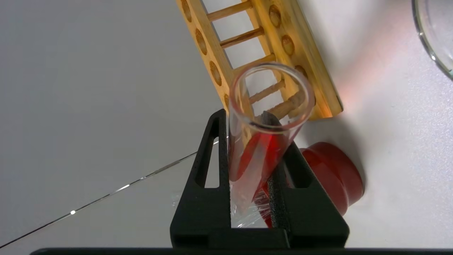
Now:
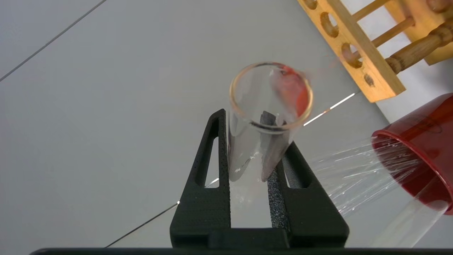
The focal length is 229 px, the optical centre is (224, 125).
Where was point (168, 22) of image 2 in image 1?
[68, 13]
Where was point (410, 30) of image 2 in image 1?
[283, 90]
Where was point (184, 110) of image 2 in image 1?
[72, 117]
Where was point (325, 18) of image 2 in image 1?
[214, 66]
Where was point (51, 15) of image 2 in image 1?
out of view
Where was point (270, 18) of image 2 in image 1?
[184, 40]
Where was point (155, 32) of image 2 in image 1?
[49, 20]
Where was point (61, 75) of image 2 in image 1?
out of view
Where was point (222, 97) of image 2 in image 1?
[121, 110]
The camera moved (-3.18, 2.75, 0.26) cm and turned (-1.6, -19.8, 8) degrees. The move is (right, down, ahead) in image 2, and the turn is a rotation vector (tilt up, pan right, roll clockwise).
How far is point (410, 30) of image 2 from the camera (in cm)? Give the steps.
Same point in image 1: (283, 90)
Lens distortion: small
With the camera's turn undone = (283, 90) rotated by (1.6, 19.8, -8) degrees = (373, 62)
Parallax in x = 373 - 410 = -37 px
Pixels from centre = 373 - 224 = 149 px
Depth = (focal length * move right - pixels from centre * move ahead) / parallax = (229 * (-3.18) - 149 * 0.26) / (-37) = (-728.22 - 38.74) / (-37) = -766.96 / (-37) = 20.7 cm
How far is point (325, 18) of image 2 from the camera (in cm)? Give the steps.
Same point in image 1: (214, 66)
Lens distortion: small
With the camera's turn undone = (214, 66) rotated by (1.6, 19.8, -8) degrees = (286, 53)
Parallax in x = 286 - 325 = -39 px
Pixels from centre = 286 - 224 = 62 px
Depth = (focal length * move right - pixels from centre * move ahead) / parallax = (229 * (-3.18) - 62 * 0.26) / (-39) = (-728.22 - 16.12) / (-39) = -744.34 / (-39) = 19.1 cm
